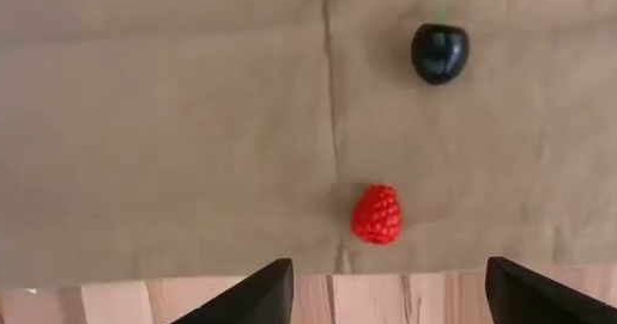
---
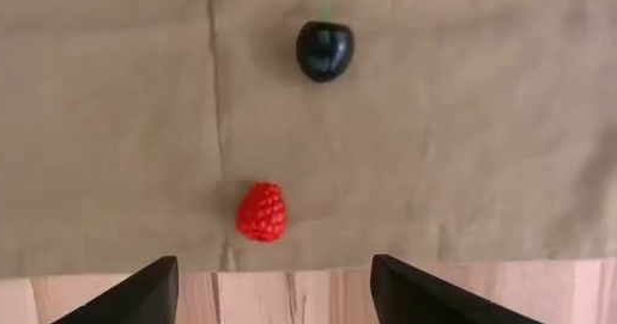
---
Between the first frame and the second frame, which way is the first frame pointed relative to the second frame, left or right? left
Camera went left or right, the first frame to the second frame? right
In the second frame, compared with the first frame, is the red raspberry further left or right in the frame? left
